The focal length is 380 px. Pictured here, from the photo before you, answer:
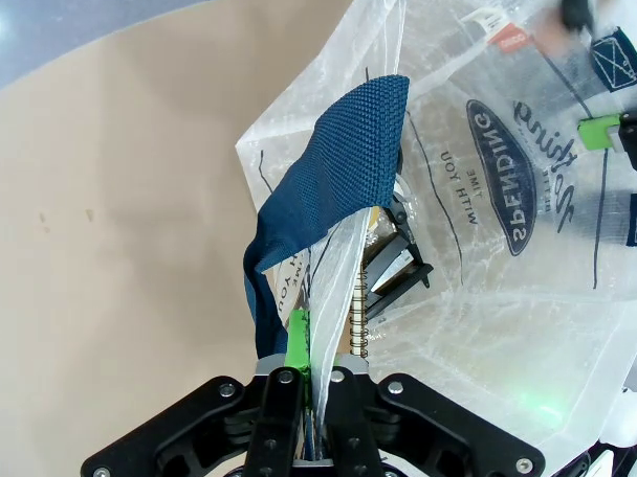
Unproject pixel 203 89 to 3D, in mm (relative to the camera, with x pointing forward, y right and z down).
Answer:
(391, -128, -168)

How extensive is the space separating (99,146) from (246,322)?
25.1 centimetres

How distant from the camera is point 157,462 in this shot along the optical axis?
2.91 inches

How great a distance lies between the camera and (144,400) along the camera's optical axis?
0.35 meters

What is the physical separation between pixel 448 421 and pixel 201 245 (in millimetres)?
336

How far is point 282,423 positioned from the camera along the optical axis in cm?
8.7

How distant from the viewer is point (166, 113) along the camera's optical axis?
0.38 metres

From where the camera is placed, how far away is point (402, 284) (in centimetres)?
42.4

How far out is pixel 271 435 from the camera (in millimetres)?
82

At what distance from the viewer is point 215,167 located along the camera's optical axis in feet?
1.29

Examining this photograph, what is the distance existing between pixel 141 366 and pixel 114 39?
37.7 cm

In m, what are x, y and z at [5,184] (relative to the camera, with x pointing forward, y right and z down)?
(0.319, -0.348, -0.063)

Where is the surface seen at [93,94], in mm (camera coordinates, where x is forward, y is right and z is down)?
(355, -251, -164)

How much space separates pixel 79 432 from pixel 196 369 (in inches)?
6.49

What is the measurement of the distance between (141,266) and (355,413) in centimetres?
33.4

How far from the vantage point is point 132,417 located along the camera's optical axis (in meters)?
0.35

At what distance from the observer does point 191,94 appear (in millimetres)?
387

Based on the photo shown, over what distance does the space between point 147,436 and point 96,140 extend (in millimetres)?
372
